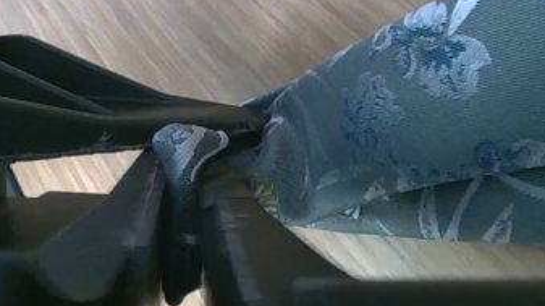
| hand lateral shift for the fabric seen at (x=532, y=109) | right 5.5 cm |
